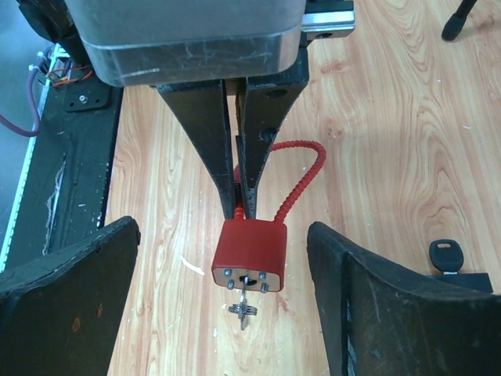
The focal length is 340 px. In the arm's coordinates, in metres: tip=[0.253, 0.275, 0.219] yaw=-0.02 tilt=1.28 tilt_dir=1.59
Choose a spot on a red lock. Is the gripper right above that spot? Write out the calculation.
Red lock: pixel (250, 254)
Going straight down, the gripper lands at: (221, 226)
Gap right in the image ≈ 0.011 m
Gap up in the image ≈ -0.011 m
Image right, in the arm's axes = (cos(yaw), sin(yaw)) = (cos(-0.02), sin(-0.02)) = (1.000, -0.020)
Image up, in the arm's axes = (-sin(yaw), cos(yaw)) = (0.020, 1.000)
Move = gap right × image right + gap up × image up = 0.011 × (1.000, -0.020) + (-0.011) × (0.020, 1.000) = (0.011, -0.011) m
Target = tip + move = (0.253, 0.275) + (0.011, -0.011) = (0.264, 0.264) m
Length of the move = √(0.011² + (-0.011)²) = 0.016 m
Lined up (within 0.02 m)? 0.016 < 0.02, so yes
